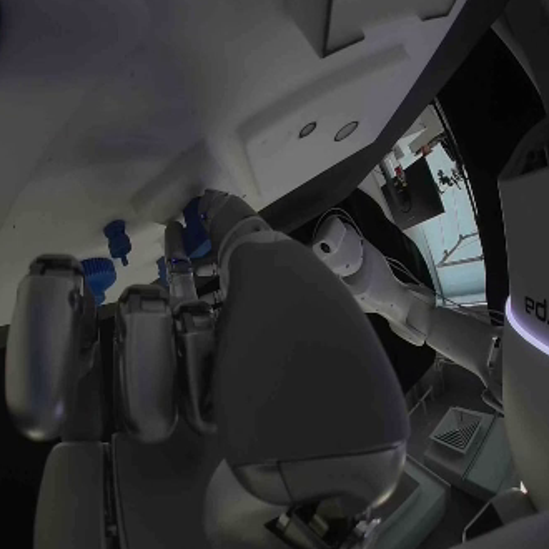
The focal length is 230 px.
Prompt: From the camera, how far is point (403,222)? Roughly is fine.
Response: 62 inches or so.

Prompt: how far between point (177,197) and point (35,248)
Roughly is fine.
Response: roughly 3 inches

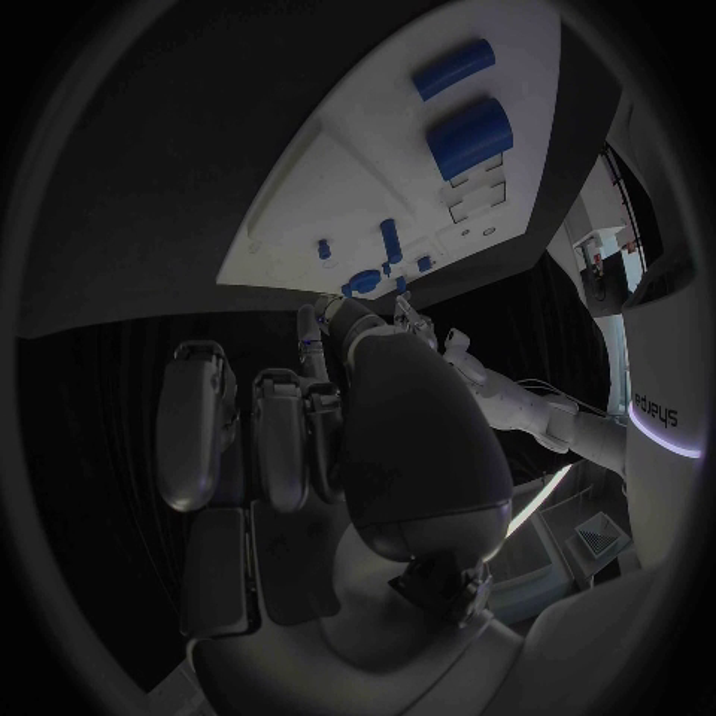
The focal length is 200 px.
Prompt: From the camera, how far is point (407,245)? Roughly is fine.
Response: 11 inches or so.

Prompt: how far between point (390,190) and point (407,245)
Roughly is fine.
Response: roughly 5 inches

